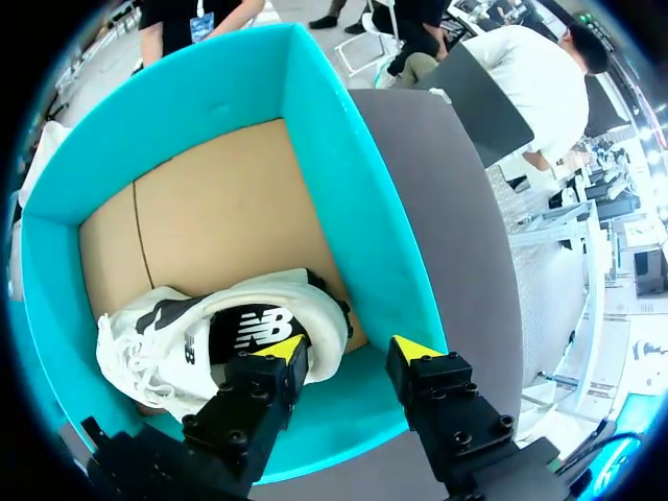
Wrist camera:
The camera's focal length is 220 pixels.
Seen from the camera, pixel x=324, y=385 lies at a depth of 175 mm.
Pixel x=389, y=280 and pixel x=286, y=137 differ in depth, and the closer of them is pixel x=389, y=280.
In this image, the depth of pixel x=243, y=190 is roughly 206 mm.
The z-distance from the camera to pixel x=374, y=288 is 159 mm.
